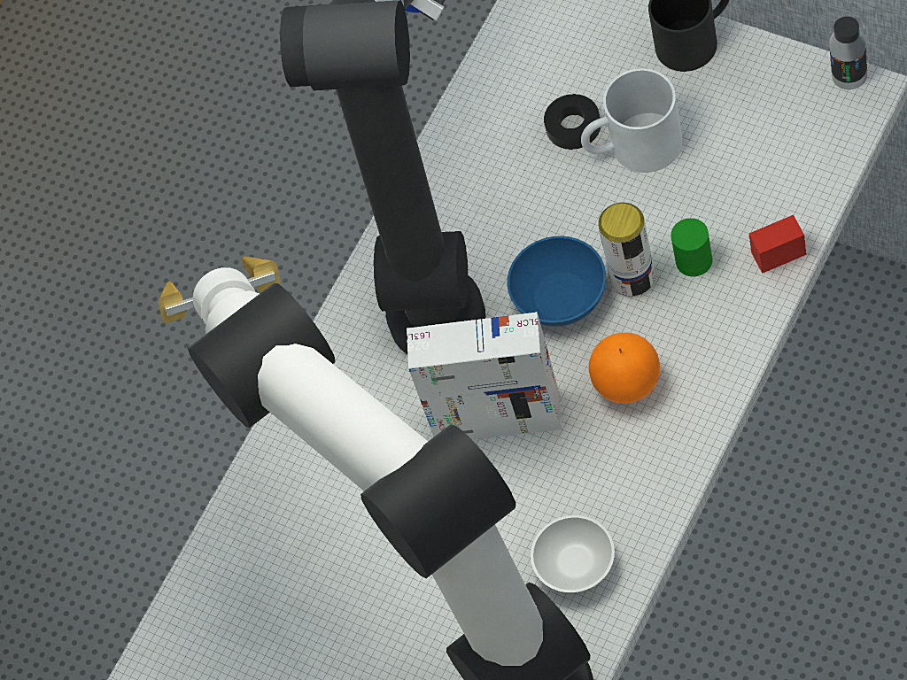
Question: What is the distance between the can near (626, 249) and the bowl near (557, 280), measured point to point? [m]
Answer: roughly 0.15 m

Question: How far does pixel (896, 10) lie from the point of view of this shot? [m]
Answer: Pixel (896, 10) sits about 3.58 m away.

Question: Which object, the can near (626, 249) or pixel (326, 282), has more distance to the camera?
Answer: Pixel (326, 282) sits farther back.

